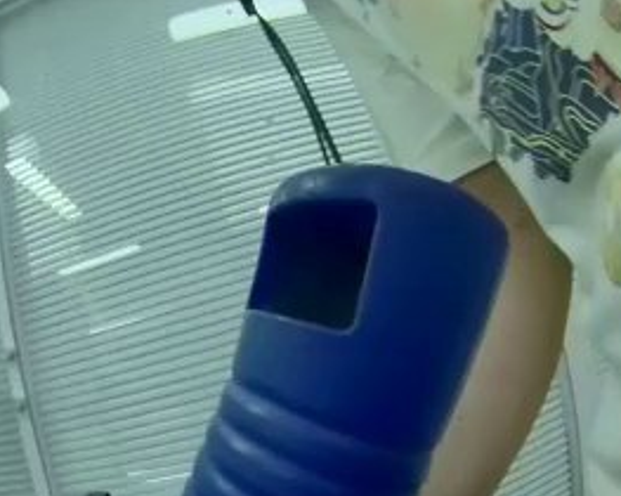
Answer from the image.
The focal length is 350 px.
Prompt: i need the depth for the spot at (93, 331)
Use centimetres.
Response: 67.9

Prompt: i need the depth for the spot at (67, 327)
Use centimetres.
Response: 66.9

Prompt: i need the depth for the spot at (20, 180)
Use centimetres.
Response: 75.4

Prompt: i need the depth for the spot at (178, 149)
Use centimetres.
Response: 84.8

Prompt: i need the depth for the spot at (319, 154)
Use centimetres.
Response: 89.8

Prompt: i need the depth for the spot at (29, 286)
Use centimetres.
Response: 67.7

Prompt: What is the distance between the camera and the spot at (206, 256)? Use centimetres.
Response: 77.9

